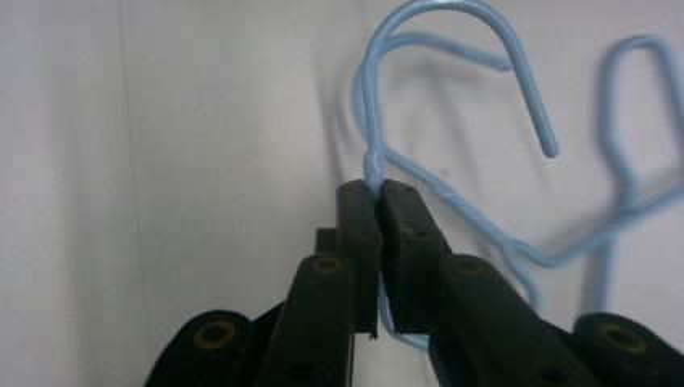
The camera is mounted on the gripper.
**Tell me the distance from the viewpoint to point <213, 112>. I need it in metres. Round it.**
0.13 m

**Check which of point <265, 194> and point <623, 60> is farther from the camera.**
point <623, 60>

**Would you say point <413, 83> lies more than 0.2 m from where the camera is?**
no

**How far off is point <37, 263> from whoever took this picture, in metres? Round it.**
0.12 m

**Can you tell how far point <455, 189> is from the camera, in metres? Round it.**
0.13 m

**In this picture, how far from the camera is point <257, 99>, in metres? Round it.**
0.13 m

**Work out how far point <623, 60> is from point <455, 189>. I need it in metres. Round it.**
0.10 m

